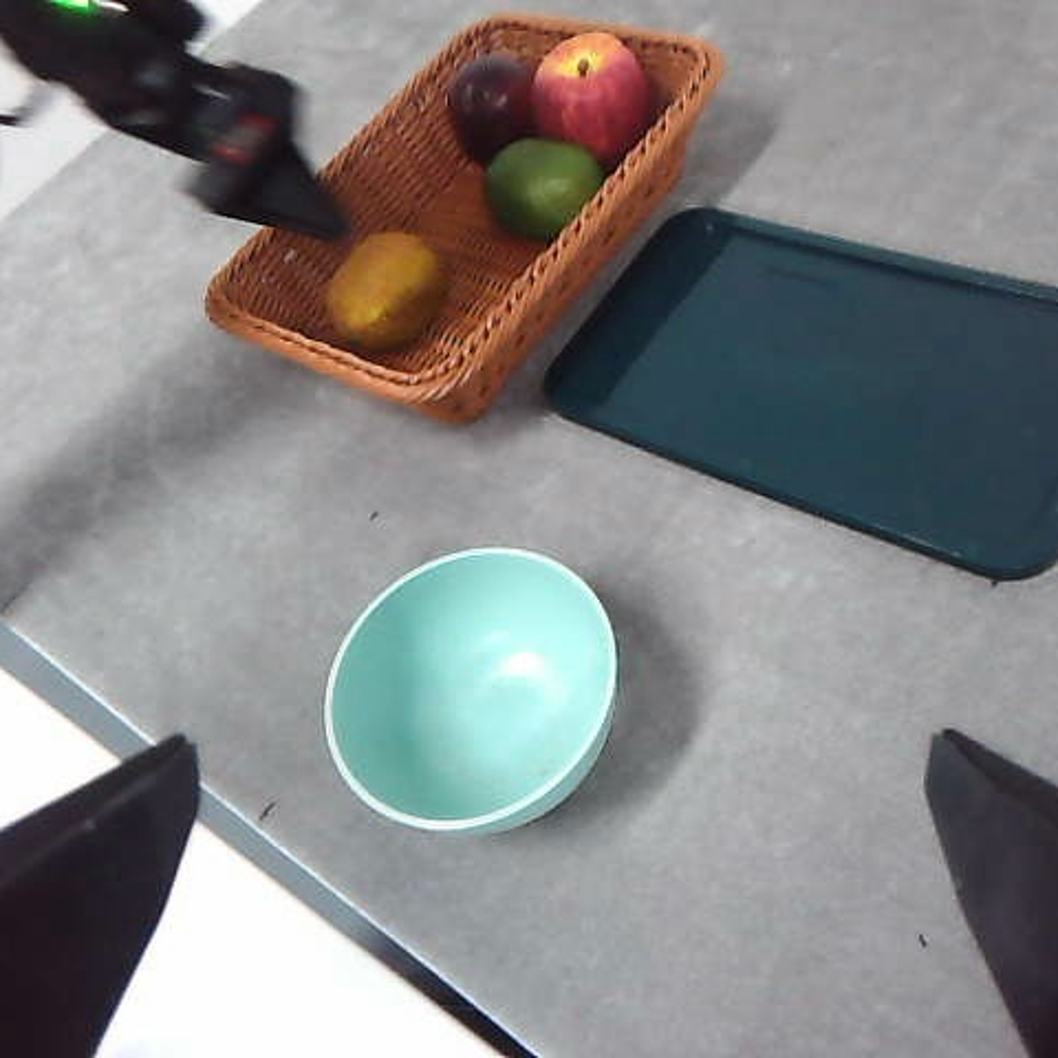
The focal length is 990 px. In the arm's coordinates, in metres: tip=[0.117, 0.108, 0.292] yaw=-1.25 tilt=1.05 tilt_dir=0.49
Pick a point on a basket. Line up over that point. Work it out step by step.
Basket: at (481, 364)
Where the gripper would land: below the image
Gap right in the image ≈ -0.101 m
Gap up in the image ≈ 0.308 m
Image right, in the arm's axes = (cos(yaw), sin(yaw)) = (cos(-1.25), sin(-1.25)) = (0.315, -0.949)
Image up, in the arm's axes = (-sin(yaw), cos(yaw)) = (0.949, 0.315)
Move = gap right × image right + gap up × image up = -0.101 × (0.315, -0.949) + 0.308 × (0.949, 0.315) = (0.260, 0.193) m
Goal = tip + move = (0.117, 0.108) + (0.260, 0.193) = (0.377, 0.301) m
Distance to move = √(0.260² + 0.193²) = 0.324 m
Lined up already (within 0.02 m)? 0.324 ≥ 0.02, so no
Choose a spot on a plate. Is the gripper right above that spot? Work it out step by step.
Plate: at (858, 386)
Where the gripper would land: below the image
Gap right in the image ≈ 0.074 m
Gap up in the image ≈ 0.300 m
Image right, in the arm's axes = (cos(yaw), sin(yaw)) = (cos(-1.25), sin(-1.25)) = (0.315, -0.949)
Image up, in the arm's axes = (-sin(yaw), cos(yaw)) = (0.949, 0.315)
Move = gap right × image right + gap up × image up = 0.074 × (0.315, -0.949) + 0.300 × (0.949, 0.315) = (0.308, 0.024) m
Goal = tip + move = (0.117, 0.108) + (0.308, 0.024) = (0.425, 0.132) m
Distance to move = √(0.308² + 0.024²) = 0.309 m
Lined up (within 0.02 m)? 0.309 ≥ 0.02, so no
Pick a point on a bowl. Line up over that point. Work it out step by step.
Bowl: at (472, 691)
Where the gripper would land: below the image
Gap right in the image ≈ -0.116 m
Gap up in the image ≈ 0.159 m
Image right, in the arm's axes = (cos(yaw), sin(yaw)) = (cos(-1.25), sin(-1.25)) = (0.315, -0.949)
Image up, in the arm's axes = (-sin(yaw), cos(yaw)) = (0.949, 0.315)
Move = gap right × image right + gap up × image up = -0.116 × (0.315, -0.949) + 0.159 × (0.949, 0.315) = (0.114, 0.160) m
Goal = tip + move = (0.117, 0.108) + (0.114, 0.160) = (0.231, 0.268) m
Distance to move = √(0.114² + 0.160²) = 0.196 m
Lined up already (within 0.02 m)? 0.196 ≥ 0.02, so no
